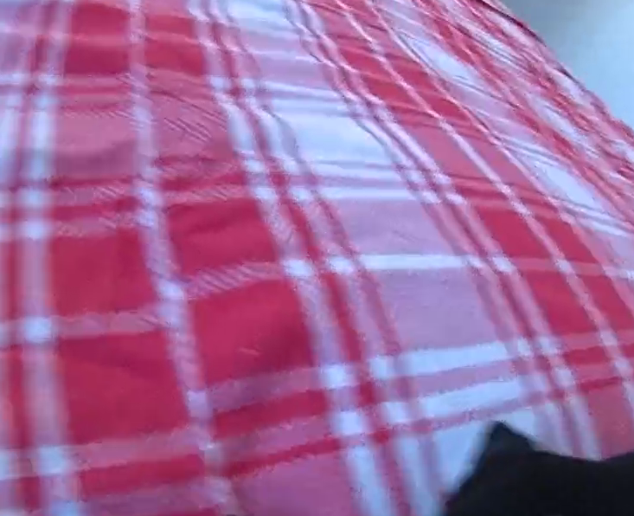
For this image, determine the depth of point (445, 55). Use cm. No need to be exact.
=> 44
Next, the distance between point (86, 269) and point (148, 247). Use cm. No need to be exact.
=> 2
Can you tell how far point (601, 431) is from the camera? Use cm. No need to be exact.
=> 16
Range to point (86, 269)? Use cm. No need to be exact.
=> 15
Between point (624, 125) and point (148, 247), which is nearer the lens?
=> point (148, 247)
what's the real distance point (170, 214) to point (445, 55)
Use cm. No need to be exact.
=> 35
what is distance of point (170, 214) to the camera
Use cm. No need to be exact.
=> 17
